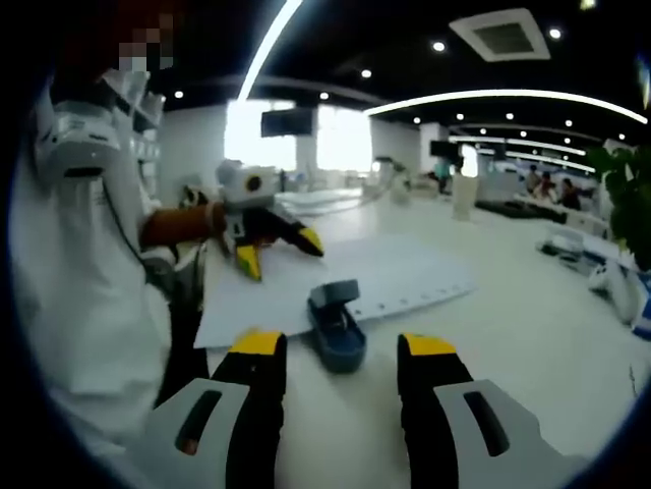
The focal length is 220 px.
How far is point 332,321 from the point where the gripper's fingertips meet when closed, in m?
0.018

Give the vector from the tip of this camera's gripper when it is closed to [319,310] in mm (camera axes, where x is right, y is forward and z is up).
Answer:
(-23, 16, 5)

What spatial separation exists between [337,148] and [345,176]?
2.773 ft

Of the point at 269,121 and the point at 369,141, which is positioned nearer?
the point at 269,121

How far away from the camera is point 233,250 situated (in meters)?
0.258

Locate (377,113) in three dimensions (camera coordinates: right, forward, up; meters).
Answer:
(1.097, 5.144, 3.341)

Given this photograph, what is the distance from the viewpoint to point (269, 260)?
11.19 inches

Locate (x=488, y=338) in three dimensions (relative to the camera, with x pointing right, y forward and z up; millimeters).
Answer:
(123, 130, -83)

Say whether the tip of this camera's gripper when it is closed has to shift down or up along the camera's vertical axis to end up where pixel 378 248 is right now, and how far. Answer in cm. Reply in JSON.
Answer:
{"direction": "up", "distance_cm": 3.8}

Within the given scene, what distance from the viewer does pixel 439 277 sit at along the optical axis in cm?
23.7

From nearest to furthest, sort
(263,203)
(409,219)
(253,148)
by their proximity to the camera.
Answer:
(263,203), (409,219), (253,148)

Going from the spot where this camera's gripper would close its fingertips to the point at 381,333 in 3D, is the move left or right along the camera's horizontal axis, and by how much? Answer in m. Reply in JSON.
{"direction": "right", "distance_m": 0.023}

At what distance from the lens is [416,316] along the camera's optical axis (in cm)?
17.1

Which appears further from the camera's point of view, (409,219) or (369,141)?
(369,141)

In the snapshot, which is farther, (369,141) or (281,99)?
(369,141)

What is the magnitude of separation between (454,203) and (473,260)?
0.324 m

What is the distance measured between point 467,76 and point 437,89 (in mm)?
922

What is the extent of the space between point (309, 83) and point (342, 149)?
1.819 m

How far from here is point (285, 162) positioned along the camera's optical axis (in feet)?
14.457

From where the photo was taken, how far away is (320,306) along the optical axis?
0.437 ft

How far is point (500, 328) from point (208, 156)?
472.7 centimetres

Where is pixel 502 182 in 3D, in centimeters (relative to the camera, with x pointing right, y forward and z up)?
(118.8, 118.7, 38.7)

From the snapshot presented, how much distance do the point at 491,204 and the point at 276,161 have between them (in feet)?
14.225

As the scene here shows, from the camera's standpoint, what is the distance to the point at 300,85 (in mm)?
3672

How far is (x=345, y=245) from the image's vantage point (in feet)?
1.144

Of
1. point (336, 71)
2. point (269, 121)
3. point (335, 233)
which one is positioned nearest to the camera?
point (335, 233)

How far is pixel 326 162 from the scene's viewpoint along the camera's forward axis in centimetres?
483.7
